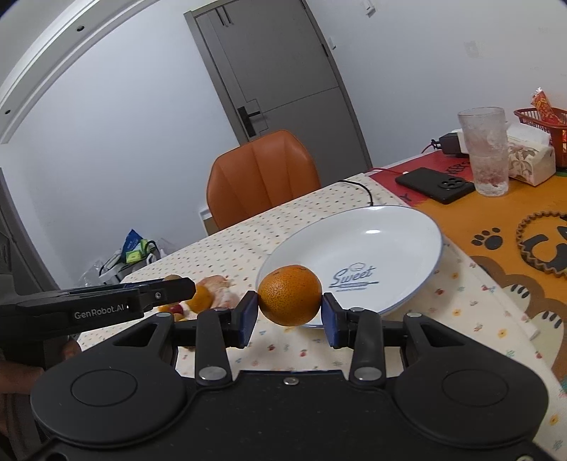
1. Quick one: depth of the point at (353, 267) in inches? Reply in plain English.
The camera's distance to the point at (353, 267) comes out to 11.7 inches.
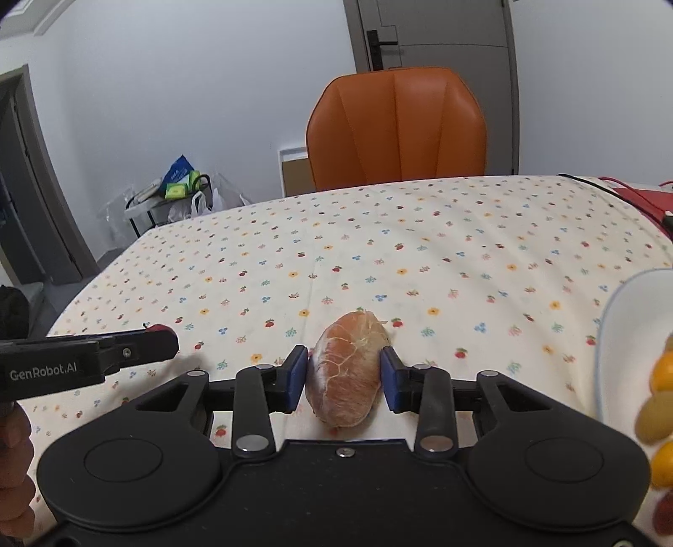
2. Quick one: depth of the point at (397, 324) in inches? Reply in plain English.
The camera's distance to the point at (397, 324) comes out to 7.6 inches.
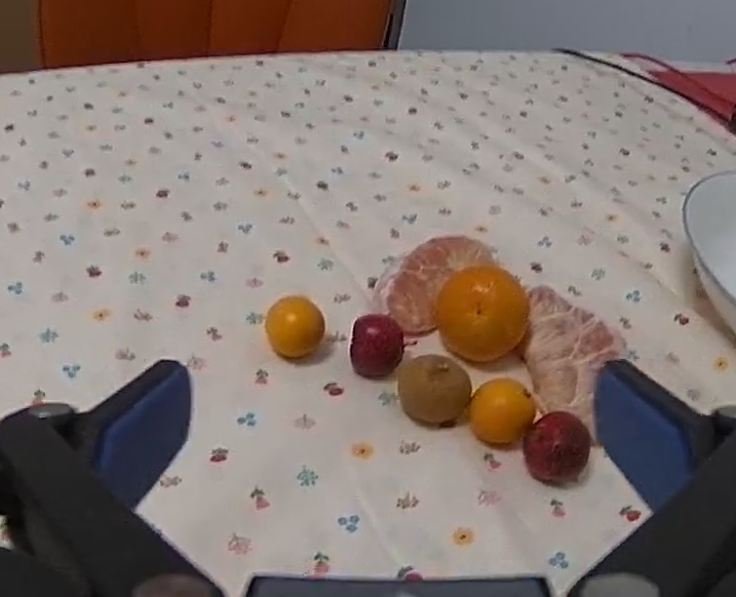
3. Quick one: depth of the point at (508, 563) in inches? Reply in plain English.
The camera's distance to the point at (508, 563) comes out to 9.6 inches.
